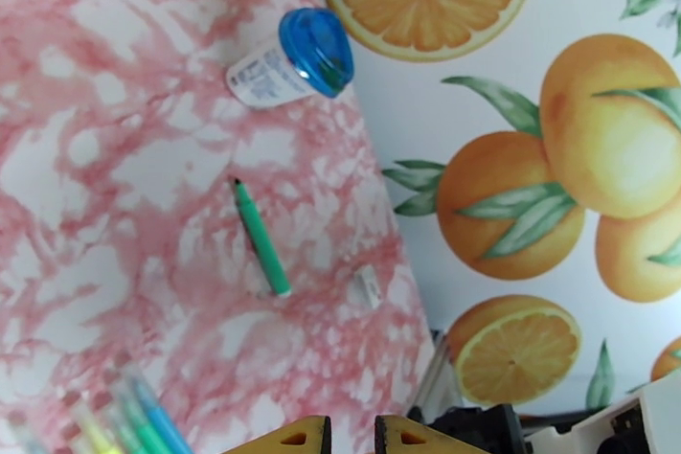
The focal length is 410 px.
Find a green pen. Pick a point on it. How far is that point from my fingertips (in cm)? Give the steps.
Where the fingertips would meet: pixel (363, 430), depth ~ 9.0 cm
Green pen: pixel (248, 213), depth ~ 36.9 cm
Forward = object depth - fingertip depth = 36.9 - 9.0 = 27.9 cm
Right of the fingertips ~ -10.0 cm
Down from the fingertips ~ -6.6 cm
Total distance = sqrt(forward**2 + right**2 + down**2) = sqrt(27.9**2 + (-10.0)**2 + (-6.6)**2) = 30.4 cm
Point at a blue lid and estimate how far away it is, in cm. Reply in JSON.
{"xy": [312, 34], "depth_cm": 33.5}
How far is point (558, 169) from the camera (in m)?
0.597
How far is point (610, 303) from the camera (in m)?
0.620
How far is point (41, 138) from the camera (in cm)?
20.4
